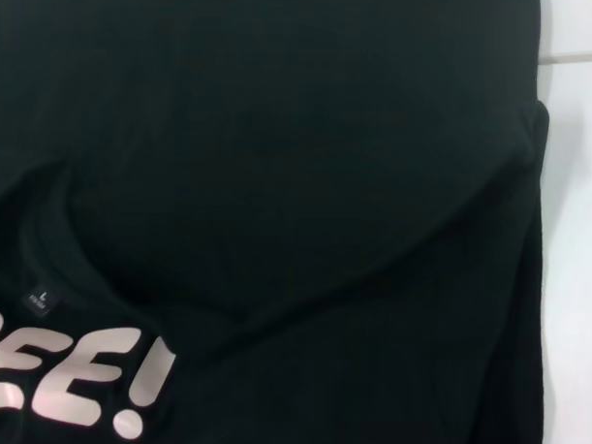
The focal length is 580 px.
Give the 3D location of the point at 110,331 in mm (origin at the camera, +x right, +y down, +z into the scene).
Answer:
(-94, 56, 303)

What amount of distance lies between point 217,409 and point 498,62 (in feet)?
0.741

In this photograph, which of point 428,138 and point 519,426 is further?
point 428,138

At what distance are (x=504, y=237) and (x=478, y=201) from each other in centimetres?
2.1

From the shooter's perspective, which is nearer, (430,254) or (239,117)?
(430,254)

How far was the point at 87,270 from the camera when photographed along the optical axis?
325mm

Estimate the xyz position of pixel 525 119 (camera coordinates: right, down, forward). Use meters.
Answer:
(0.113, -0.050, 0.288)

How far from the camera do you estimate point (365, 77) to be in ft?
1.088

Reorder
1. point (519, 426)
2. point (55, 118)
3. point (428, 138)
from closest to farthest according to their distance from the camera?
point (519, 426), point (428, 138), point (55, 118)

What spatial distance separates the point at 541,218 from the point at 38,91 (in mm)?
342

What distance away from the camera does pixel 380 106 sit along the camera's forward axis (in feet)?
1.051

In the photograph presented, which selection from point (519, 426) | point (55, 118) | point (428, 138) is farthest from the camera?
point (55, 118)

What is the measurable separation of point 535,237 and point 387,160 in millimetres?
80

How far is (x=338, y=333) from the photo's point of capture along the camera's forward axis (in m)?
0.264

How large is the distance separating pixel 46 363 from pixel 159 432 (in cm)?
7.7

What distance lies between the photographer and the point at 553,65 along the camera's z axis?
30.9 cm

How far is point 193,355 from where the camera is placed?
0.280 meters

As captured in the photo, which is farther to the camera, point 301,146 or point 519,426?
point 301,146

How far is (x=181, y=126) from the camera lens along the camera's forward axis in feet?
1.174

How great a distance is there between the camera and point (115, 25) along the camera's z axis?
428mm

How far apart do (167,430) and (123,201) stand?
5.41 inches

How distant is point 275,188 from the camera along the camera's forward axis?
0.313m

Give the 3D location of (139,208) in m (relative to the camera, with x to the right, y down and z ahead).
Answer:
(-0.089, -0.007, 0.336)
